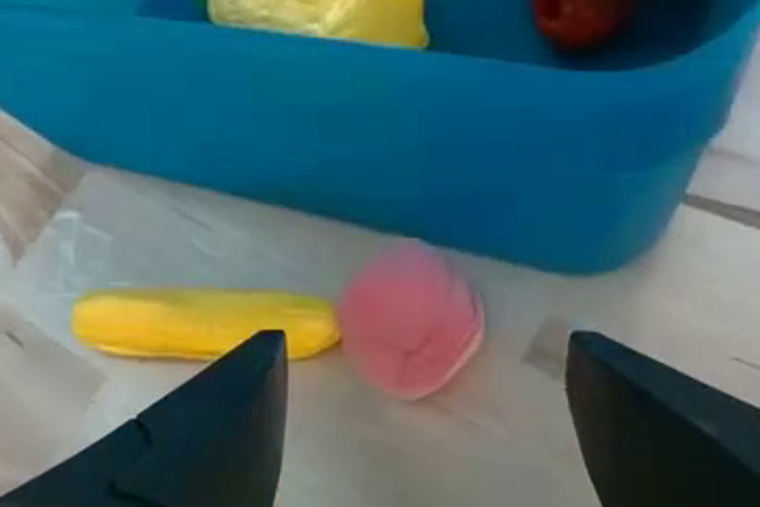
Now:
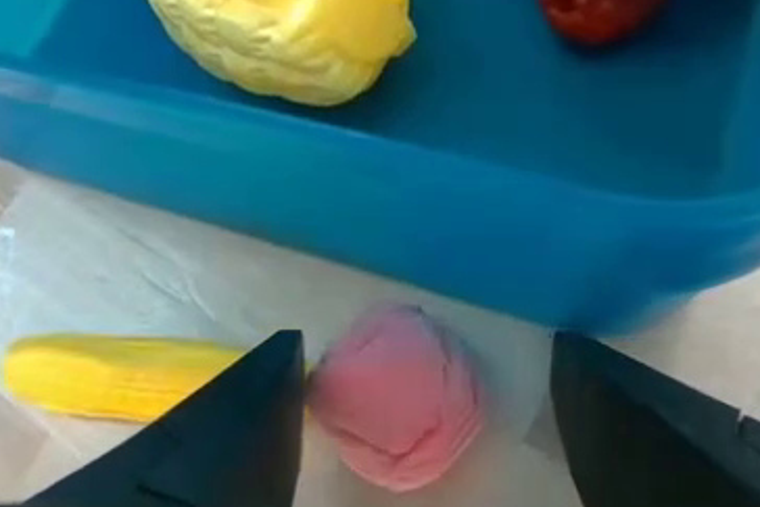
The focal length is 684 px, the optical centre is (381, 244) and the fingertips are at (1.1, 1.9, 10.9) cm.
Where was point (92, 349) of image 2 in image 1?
[154, 297]
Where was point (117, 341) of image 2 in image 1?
[176, 291]
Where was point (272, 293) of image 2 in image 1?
[302, 252]
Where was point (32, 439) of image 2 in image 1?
[92, 383]
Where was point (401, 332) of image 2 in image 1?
[415, 262]
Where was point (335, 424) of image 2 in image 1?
[351, 348]
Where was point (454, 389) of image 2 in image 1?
[457, 307]
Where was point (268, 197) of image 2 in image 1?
[297, 150]
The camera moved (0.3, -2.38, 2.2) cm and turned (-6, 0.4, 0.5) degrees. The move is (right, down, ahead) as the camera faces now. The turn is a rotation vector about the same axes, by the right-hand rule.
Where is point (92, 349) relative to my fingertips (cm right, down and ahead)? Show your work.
Match in image 1: (154, 297)
Lens distortion: small
Corrected for the turn = (154, 297) rotated by (6, -0.4, -0.5) degrees = (149, 227)
Shift in y = 227 − 349 = -122 px
Pixels from centre = 227 − 244 = -17 px
Depth = (focal length × move down − pixels from centre × move ahead) ÷ shift = (684 × (-2.38) − (-17) × 2.2) ÷ (-122) = (-1627.92 − (-37.4)) ÷ (-122) = -1590.52 ÷ (-122) = 13.0 cm
Right of the camera = (x − centre x) × depth ÷ focal length = (92 − 381) × 13.0 ÷ 684 = -5.5 cm
Down from the camera = (y − centre y) × depth ÷ focal length = (349 − 244) × 13.0 ÷ 684 = 2.0 cm
From the fingertips = (right, down, depth) − fingertips = (-5.5, 2.0, 13.0) − (1.1, 1.9, 10.9) = (-6.6, 0.1, 2.1) cm
Between the fingers? no
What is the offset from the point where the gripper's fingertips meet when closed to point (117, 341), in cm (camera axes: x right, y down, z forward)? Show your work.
Match in image 1: (176, 291)
Lens distortion: small
Corrected for the turn = (176, 291) rotated by (6, -0.4, -0.5) degrees = (171, 221)
Shift in y = 221 − 341 = -120 px
Pixels from centre = 221 − 244 = -23 px
Depth = (focal length × move down − pixels from centre × move ahead) ÷ shift = (684 × (-2.38) − (-23) × 2.2) ÷ (-120) = (-1627.92 − (-50.6)) ÷ (-120) = -1577.32 ÷ (-120) = 13.1 cm
Right of the camera = (x − centre x) × depth ÷ focal length = (117 − 381) × 13.1 ÷ 684 = -5.1 cm
Down from the camera = (y − centre y) × depth ÷ focal length = (341 − 244) × 13.1 ÷ 684 = 1.9 cm
From the fingertips = (right, down, depth) − fingertips = (-5.1, 1.9, 13.1) − (1.1, 1.9, 10.9) = (-6.2, 0.0, 2.2) cm
Between the fingers? no
